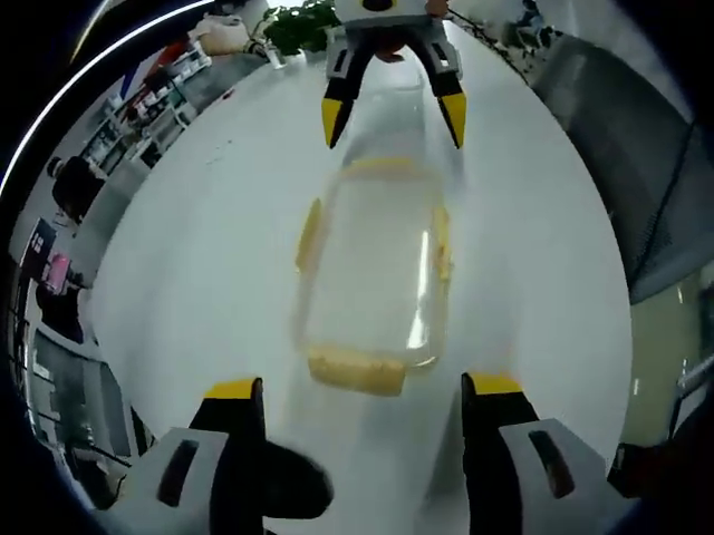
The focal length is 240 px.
### Along the viewing direction, how far away is the container (centimeters)?
18.3cm

### Tell me if the container would slide into a 26cm opening without touching the sides.
Yep

